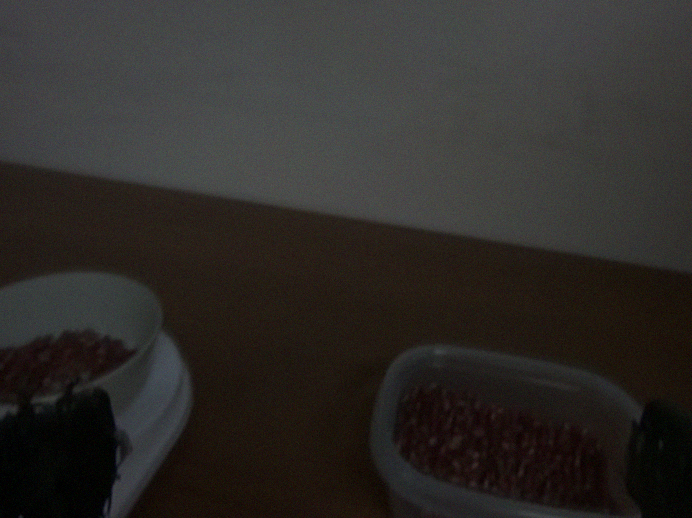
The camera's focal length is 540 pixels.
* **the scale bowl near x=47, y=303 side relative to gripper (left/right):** Left.
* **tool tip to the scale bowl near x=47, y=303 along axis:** 23.2 cm.
